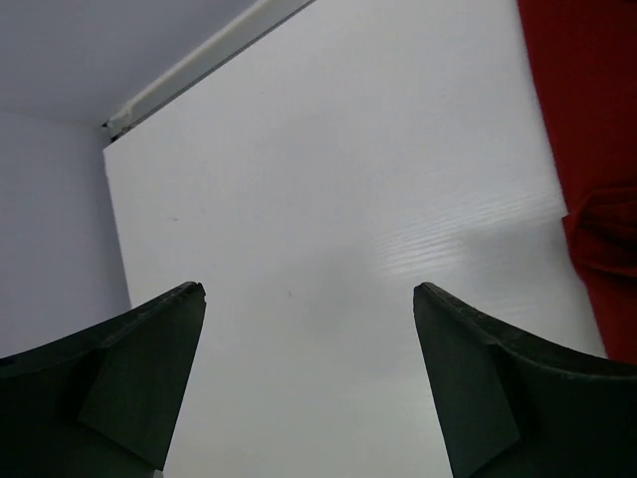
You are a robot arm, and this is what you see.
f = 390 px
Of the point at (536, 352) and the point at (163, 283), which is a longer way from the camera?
the point at (163, 283)
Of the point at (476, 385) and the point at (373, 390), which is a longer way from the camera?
the point at (373, 390)
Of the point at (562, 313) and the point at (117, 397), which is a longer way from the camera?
the point at (562, 313)
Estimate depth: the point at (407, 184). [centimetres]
30.0 cm
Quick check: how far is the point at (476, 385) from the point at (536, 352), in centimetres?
1.7 cm
